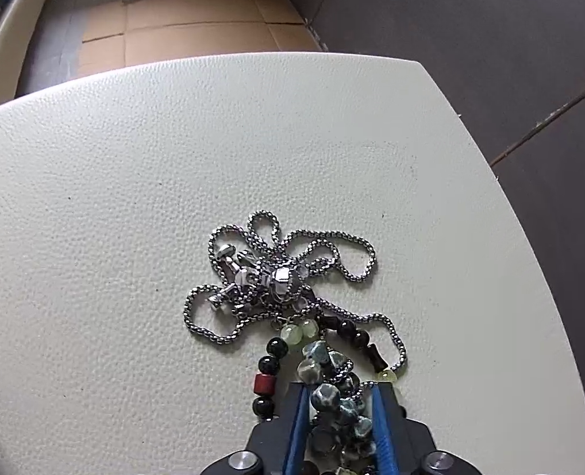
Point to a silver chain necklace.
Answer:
(277,275)

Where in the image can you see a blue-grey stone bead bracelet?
(335, 406)

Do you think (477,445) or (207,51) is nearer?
(477,445)

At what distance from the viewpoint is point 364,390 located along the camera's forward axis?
0.412 ft

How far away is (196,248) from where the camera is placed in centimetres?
13.7

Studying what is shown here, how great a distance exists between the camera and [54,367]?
102 millimetres

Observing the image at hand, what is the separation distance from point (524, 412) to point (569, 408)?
0.048 metres

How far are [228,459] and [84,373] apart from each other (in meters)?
0.071

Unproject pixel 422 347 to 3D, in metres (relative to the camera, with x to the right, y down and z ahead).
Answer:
(0.058, 0.048, 0.144)

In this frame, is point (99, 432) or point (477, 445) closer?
point (99, 432)

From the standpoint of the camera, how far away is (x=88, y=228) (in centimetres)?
12.8

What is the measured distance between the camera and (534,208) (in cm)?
49.3

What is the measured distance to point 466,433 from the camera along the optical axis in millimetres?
130

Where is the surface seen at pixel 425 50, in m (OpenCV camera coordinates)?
(0.259, -0.408, 0.636)

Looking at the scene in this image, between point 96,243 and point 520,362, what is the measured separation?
0.703 feet

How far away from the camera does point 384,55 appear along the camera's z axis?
2.467 feet

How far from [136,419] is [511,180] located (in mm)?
627

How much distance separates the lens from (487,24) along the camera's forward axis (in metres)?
0.487

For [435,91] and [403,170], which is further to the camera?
[435,91]

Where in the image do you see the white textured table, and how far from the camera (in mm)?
(106, 189), 137 mm
